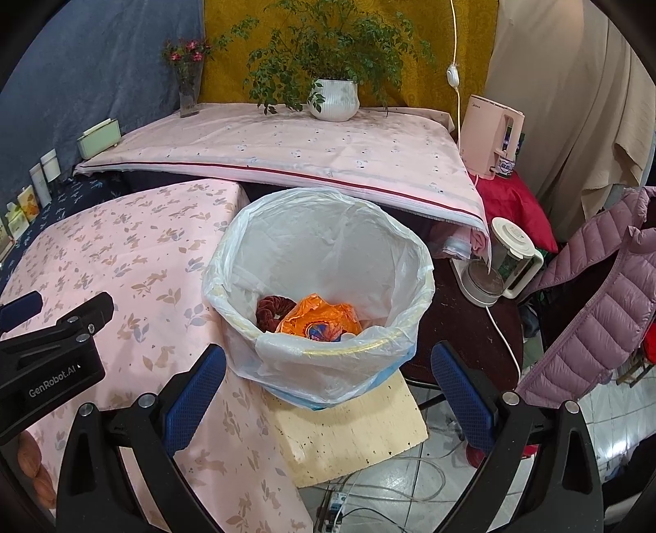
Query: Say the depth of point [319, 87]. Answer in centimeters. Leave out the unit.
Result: 58.0
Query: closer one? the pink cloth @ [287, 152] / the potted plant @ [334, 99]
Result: pink cloth
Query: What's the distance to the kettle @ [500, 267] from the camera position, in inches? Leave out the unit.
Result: 22.0
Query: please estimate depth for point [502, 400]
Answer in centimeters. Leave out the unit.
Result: 6.1
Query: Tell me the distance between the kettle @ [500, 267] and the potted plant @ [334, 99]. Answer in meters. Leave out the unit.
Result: 0.652
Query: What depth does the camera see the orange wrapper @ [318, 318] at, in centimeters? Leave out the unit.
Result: 38.1
